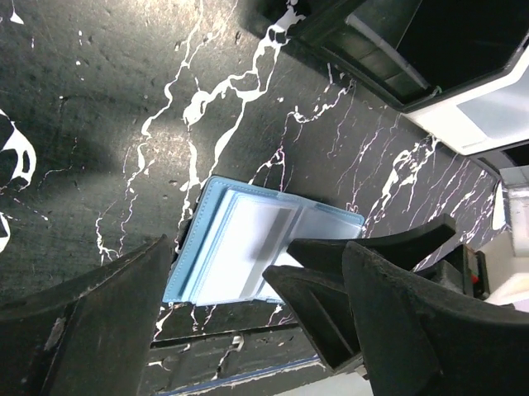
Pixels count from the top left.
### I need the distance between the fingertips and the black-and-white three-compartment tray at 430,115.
173 mm

